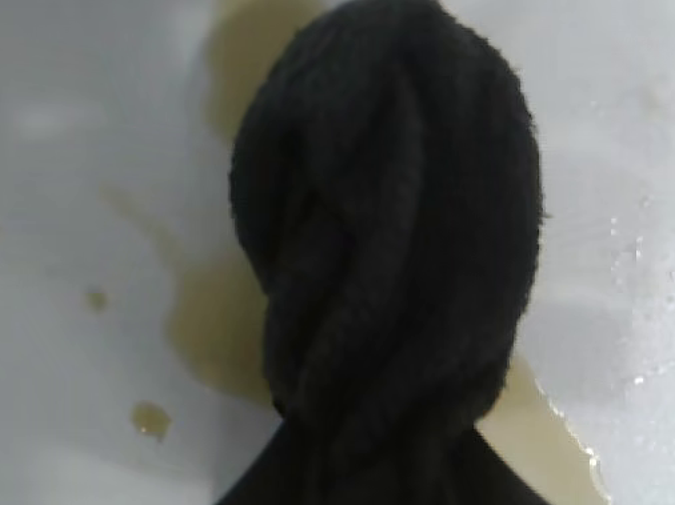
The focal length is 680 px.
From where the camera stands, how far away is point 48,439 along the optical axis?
0.525ft

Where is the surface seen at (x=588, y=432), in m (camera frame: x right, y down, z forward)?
(0.054, 0.039, 0.146)

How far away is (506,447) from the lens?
0.149 meters

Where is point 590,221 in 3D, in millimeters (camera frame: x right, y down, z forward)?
(51, -6, 138)

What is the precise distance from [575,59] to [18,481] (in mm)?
153

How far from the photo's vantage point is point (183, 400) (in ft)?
0.509

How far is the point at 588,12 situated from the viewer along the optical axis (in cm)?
12.9

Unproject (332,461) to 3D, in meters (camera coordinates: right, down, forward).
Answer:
(-0.001, 0.028, 0.092)

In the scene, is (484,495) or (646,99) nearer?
(484,495)

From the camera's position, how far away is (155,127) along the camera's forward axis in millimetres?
146

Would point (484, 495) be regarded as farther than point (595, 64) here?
No

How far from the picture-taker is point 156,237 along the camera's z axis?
150mm

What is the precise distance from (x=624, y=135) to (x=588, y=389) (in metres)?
0.054

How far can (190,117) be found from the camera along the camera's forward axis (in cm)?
14.4

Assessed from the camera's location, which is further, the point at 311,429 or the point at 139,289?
the point at 139,289

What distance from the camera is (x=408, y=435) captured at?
90 millimetres

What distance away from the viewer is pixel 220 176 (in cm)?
14.5

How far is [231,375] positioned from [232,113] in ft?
0.187

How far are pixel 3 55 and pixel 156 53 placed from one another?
0.106ft
